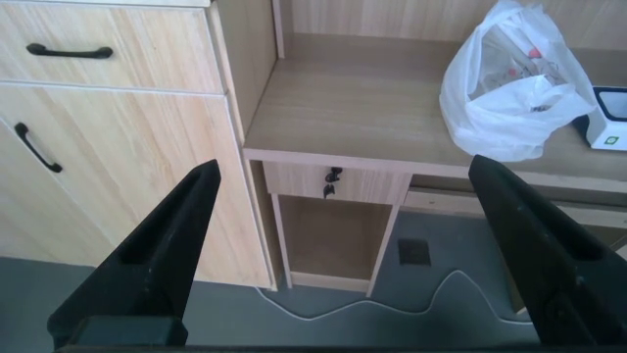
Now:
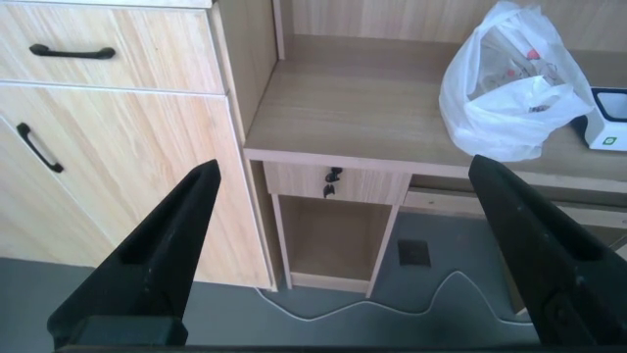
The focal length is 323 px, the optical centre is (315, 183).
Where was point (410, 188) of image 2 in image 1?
[411, 188]
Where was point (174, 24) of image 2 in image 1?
[173, 23]
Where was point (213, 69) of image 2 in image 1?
[211, 68]
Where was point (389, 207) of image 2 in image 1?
[389, 207]
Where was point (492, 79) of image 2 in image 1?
[493, 79]
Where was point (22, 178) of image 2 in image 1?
[20, 179]
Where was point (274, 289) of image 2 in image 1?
[274, 289]
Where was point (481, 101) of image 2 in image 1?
[482, 101]
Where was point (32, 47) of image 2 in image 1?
[29, 46]
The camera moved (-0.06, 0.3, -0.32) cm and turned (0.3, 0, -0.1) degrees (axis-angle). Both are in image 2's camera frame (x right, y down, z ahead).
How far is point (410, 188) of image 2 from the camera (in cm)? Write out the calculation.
Same point in image 1: (411, 188)
Lens distortion: small
With the camera's turn undone = (411, 188) rotated by (-0.3, 0, 0.1) degrees = (411, 190)
Disparity in y = 190 − 188 = 2 px, too small to triangulate
Depth ≈ 61.9 cm
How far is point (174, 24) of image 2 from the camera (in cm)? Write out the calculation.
Same point in image 1: (173, 23)
Lens distortion: small
With the camera's turn undone = (173, 23) rotated by (-0.3, 0, 0.1) degrees = (174, 25)
Disparity in y = 25 − 24 = 1 px, too small to triangulate
Depth ≈ 40.7 cm
